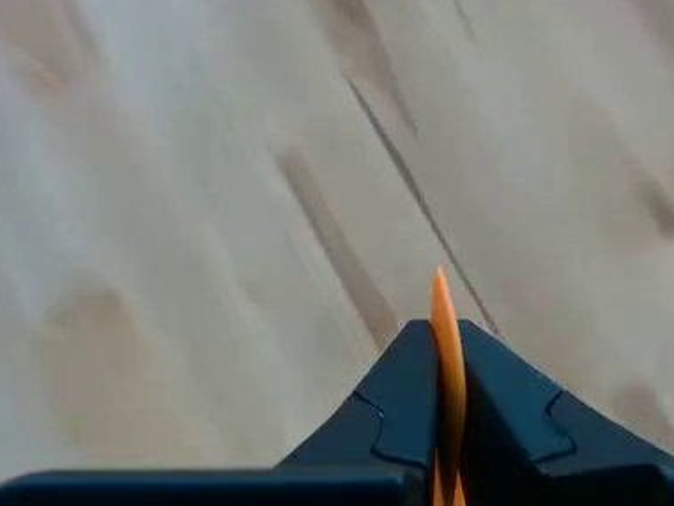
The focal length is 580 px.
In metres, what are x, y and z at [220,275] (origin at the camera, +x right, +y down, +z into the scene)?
(-0.049, 0.009, 0.251)

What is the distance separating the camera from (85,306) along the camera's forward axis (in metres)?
0.261

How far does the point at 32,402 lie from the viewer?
0.862 ft

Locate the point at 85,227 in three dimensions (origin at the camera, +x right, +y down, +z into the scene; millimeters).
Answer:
(-109, -11, 264)

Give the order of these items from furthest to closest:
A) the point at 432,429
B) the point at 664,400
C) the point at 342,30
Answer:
the point at 342,30 → the point at 664,400 → the point at 432,429

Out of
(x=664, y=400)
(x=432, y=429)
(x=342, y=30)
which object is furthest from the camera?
(x=342, y=30)

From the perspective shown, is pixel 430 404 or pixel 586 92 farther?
pixel 586 92

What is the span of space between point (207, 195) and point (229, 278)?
0.037 meters

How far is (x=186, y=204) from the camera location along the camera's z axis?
25.6 centimetres

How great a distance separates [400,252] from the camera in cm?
23.7

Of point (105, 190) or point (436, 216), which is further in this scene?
point (105, 190)

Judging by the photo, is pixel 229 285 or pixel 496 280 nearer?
pixel 496 280

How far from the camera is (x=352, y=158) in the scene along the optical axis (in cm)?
24.4

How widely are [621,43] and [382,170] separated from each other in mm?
111

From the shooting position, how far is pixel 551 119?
0.752 feet

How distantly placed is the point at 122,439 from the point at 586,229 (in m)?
0.212

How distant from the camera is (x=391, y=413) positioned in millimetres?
70

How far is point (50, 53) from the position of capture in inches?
10.75

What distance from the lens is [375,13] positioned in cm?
24.6

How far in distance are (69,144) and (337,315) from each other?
14.2 cm

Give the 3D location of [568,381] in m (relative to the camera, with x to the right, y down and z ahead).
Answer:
(0.092, 0.051, 0.221)

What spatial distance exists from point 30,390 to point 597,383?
0.239 m

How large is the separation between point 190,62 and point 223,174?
52 millimetres
